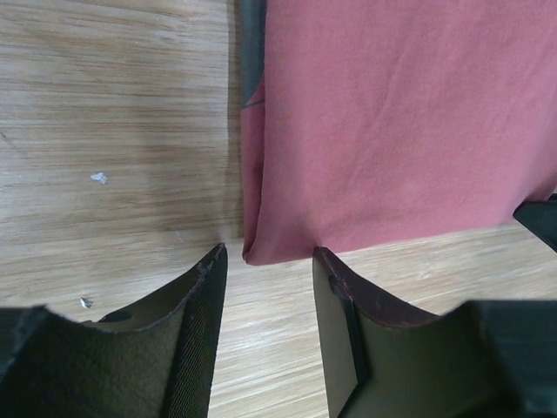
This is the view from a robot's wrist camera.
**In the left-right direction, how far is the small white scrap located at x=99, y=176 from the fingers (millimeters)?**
It comes to 59 millimeters left.

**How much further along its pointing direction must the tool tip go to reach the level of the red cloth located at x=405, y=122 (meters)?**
0.041 meters ahead.

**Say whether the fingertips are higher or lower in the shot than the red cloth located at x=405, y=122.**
In the shot, the fingertips appear lower than the red cloth located at x=405, y=122.

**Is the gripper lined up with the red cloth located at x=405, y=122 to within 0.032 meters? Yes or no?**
no

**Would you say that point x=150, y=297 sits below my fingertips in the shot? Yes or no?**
Yes.

